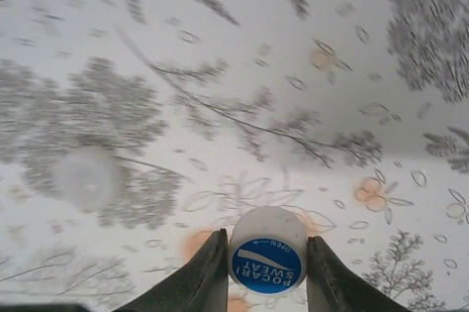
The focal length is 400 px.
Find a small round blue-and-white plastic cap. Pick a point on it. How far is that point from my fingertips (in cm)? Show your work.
Where the fingertips would meet: at (270, 242), depth ≈ 14.9 cm
Small round blue-and-white plastic cap: at (266, 267), depth ≈ 13.1 cm
Ahead = object depth - fingertip depth = 13.1 - 14.9 = -1.8 cm
Right of the fingertips ≈ -0.1 cm
Down from the fingertips ≈ 0.6 cm
Distance = √(ahead² + right² + down²) = √((-1.8)² + (-0.1)² + 0.6²) = 1.9 cm
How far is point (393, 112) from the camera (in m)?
0.17
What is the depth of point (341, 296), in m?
0.09
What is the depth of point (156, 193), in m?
0.21
